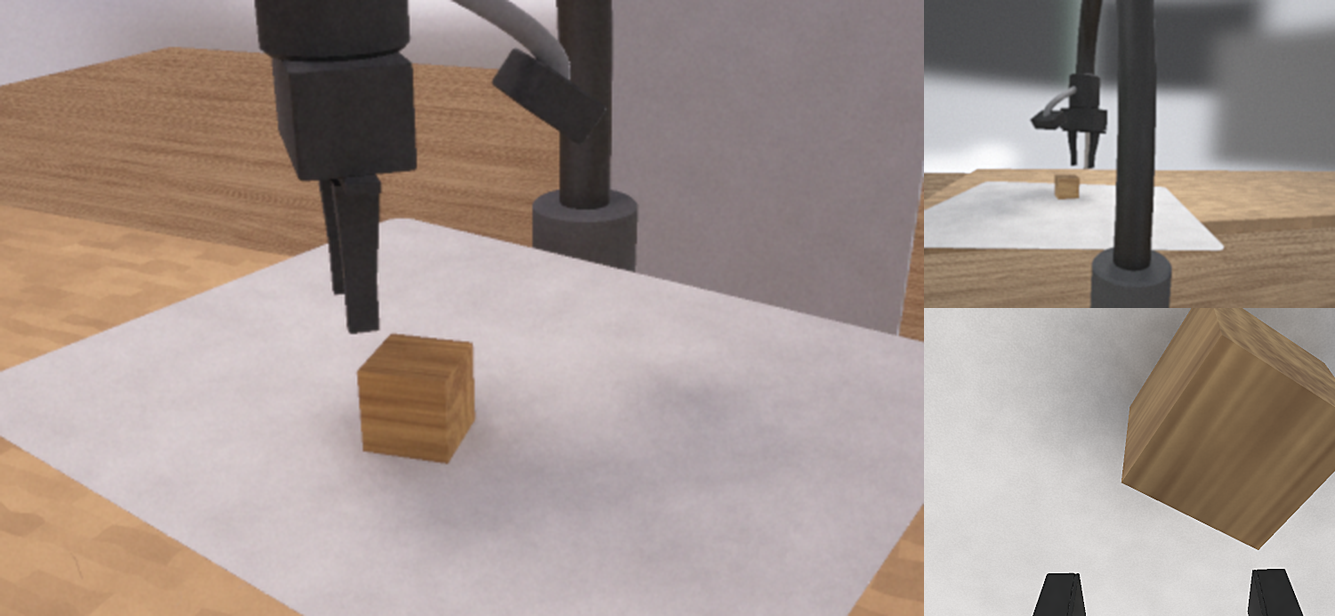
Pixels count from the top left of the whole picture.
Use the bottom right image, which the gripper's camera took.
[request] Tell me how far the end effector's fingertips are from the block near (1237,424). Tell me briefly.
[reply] Something like 5 cm.
